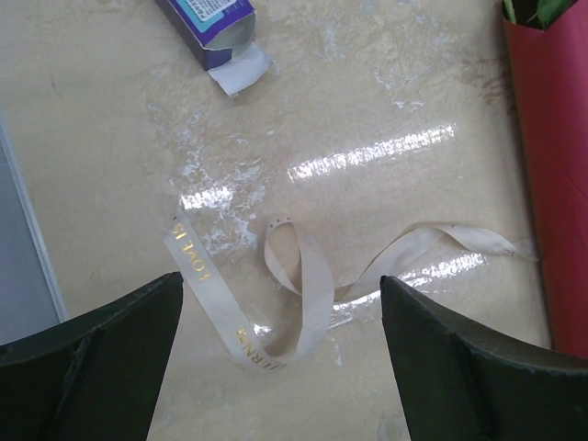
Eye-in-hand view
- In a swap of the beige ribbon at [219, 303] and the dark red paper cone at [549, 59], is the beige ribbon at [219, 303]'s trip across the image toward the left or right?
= right
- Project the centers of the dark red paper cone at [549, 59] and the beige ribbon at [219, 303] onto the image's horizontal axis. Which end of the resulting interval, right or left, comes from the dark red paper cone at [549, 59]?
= right
